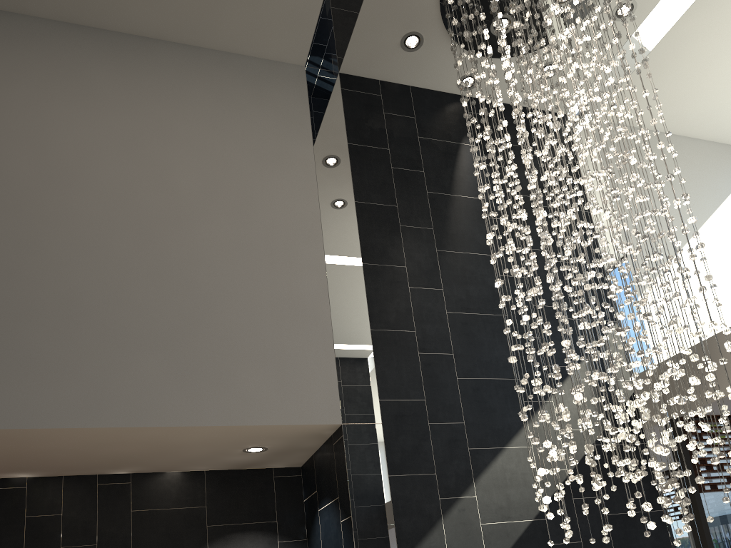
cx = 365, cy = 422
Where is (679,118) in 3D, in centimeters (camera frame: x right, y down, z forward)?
(319, -309, 626)

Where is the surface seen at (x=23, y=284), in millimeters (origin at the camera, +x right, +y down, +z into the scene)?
(-2161, -868, 3887)

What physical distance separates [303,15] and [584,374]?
11.7 feet

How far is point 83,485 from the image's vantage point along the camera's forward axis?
485 centimetres

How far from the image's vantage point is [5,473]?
457cm

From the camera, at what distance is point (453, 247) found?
5.09 meters

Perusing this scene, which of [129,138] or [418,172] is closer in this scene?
[129,138]

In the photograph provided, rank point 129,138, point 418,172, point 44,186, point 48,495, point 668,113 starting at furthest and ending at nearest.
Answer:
point 668,113 > point 418,172 > point 48,495 > point 129,138 > point 44,186

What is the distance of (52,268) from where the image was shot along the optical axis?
13.0 feet

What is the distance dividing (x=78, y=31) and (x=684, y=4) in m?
4.76

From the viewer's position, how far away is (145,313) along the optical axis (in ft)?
13.4

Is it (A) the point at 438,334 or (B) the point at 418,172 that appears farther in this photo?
(B) the point at 418,172

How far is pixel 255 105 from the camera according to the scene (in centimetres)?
487

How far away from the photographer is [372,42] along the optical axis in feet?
16.4

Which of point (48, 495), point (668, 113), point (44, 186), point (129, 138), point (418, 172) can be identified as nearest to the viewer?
point (44, 186)

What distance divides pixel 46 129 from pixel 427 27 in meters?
3.01

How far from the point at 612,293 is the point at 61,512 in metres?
4.18

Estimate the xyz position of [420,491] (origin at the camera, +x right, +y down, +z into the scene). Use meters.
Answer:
(0.39, 0.49, 4.33)

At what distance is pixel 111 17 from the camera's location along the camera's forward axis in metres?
4.56

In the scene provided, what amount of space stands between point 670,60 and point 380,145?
110 inches

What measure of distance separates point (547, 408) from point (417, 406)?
3.70 feet

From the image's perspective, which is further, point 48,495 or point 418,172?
point 418,172

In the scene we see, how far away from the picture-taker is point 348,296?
182 inches
